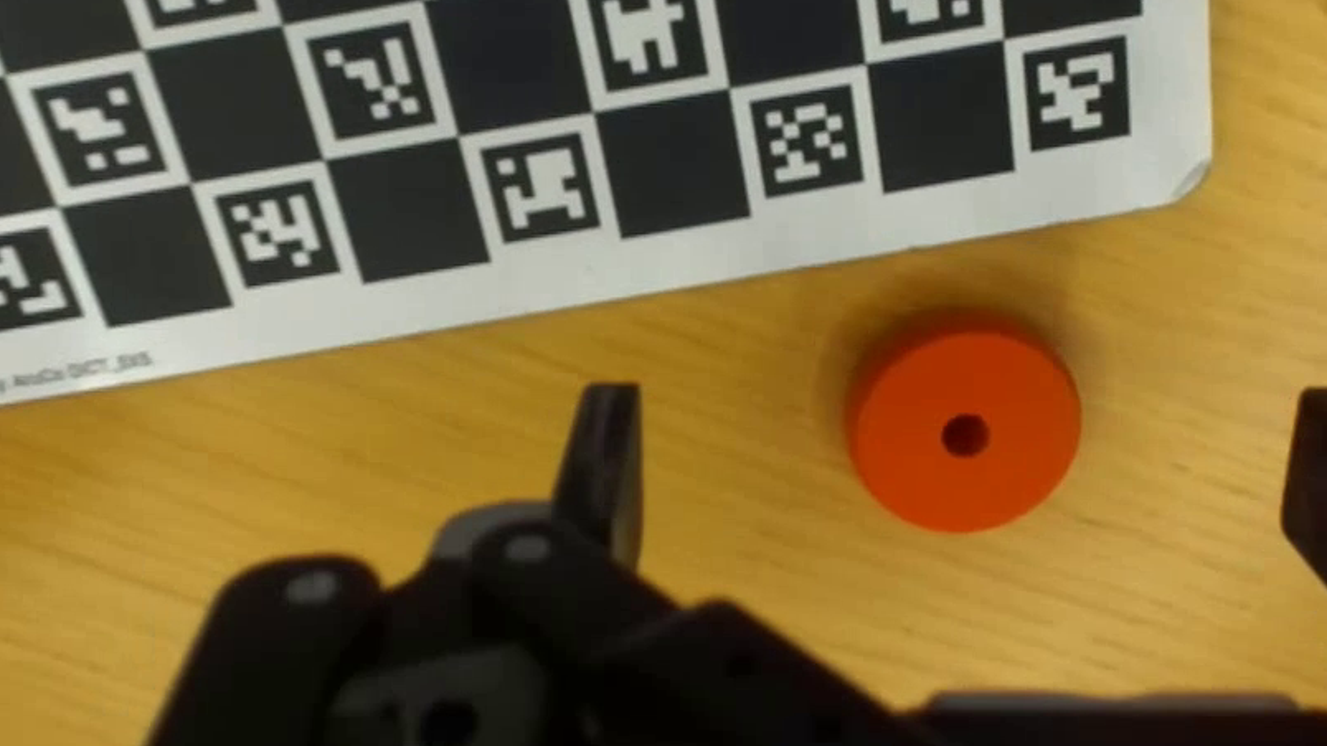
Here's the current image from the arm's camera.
Operator: If you swept your gaze across the photo from one side edge to the other, which edge, left or right, should you start from to reach the checkered board @ (299, 4) as early as possible?
Robot: Left
Operator: After a horizontal flip (left swapped with right), which half of the image would the orange disc @ (968, 400) be in, right or left?
Robot: Left
Operator: If the camera had to face the checkered board @ (299, 4) squarely, which way would it rotate, right or left?
Robot: Left
